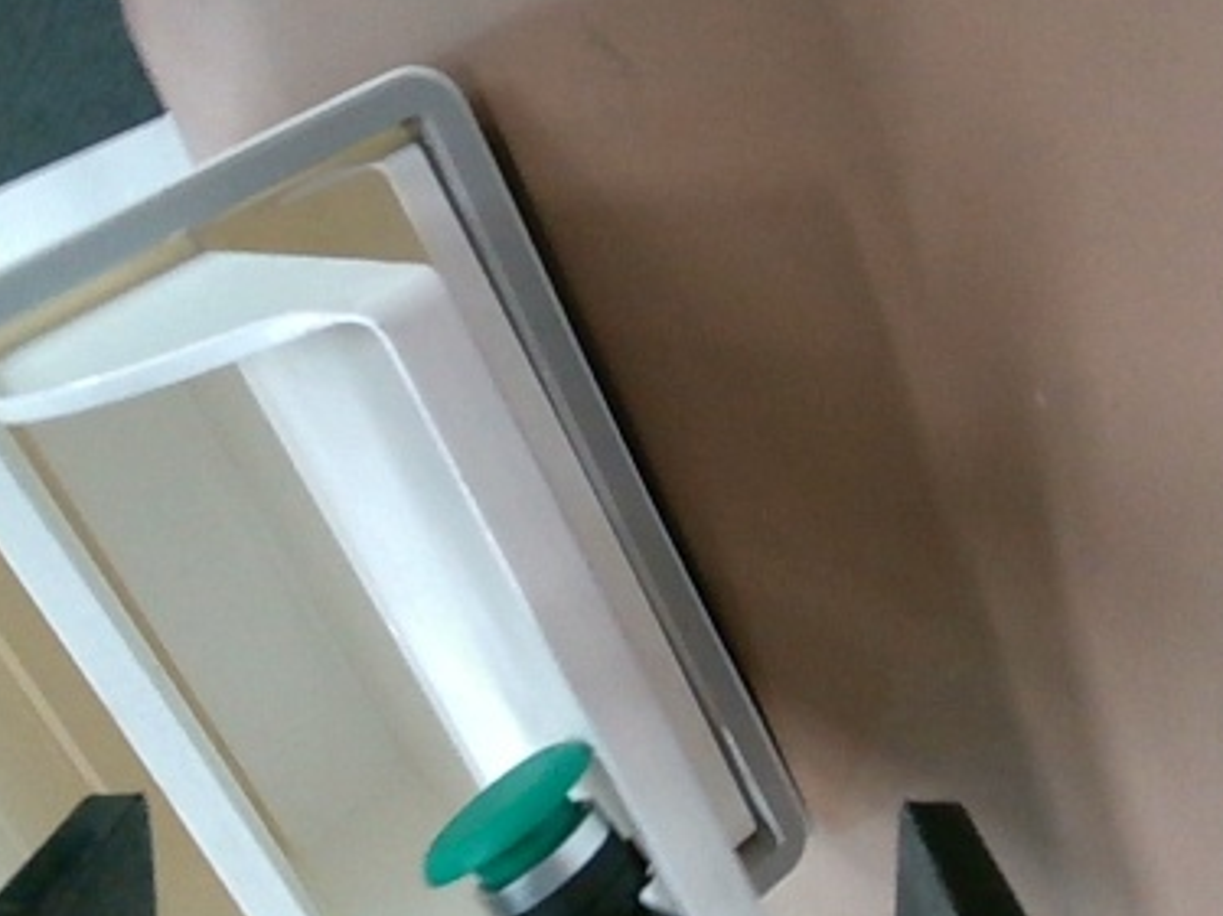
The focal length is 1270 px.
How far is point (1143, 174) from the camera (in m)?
0.171
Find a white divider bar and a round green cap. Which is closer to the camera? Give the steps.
White divider bar: pixel (1, 490), depth ≈ 30.6 cm
Round green cap: pixel (516, 819), depth ≈ 24.7 cm
Compare the depths: 24.7 < 30.6
Answer: round green cap
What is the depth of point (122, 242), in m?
0.305
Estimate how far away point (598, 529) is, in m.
0.382
